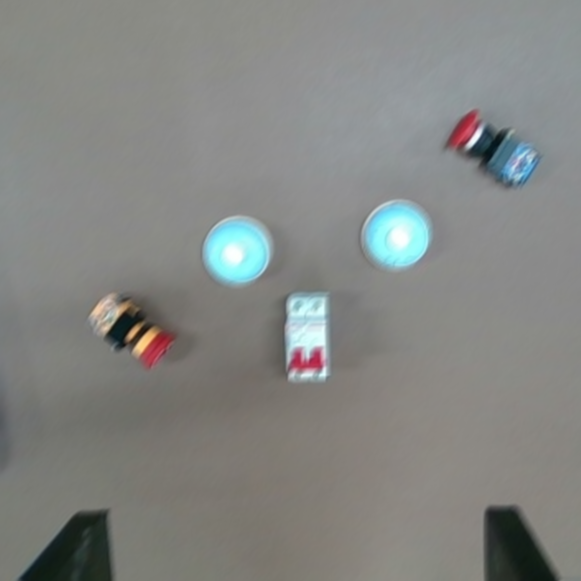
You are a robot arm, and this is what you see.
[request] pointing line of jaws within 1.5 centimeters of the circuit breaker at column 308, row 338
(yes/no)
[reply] no
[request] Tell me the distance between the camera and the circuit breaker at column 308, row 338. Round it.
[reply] 57 centimeters
